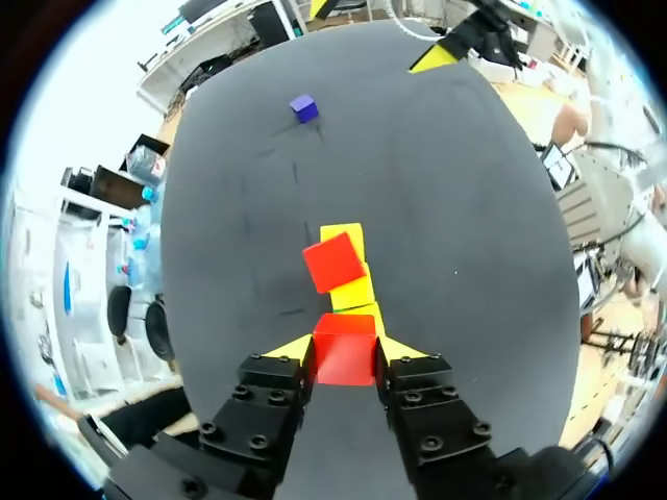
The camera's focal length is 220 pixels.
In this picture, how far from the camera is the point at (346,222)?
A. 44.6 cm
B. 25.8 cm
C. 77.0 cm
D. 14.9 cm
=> B
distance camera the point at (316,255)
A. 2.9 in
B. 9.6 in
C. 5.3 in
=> C
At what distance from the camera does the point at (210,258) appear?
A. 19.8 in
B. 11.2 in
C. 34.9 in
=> B
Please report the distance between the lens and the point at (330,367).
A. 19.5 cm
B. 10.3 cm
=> B
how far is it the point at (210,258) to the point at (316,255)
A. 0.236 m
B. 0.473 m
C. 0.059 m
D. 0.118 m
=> A
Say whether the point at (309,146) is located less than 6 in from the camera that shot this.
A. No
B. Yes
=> A
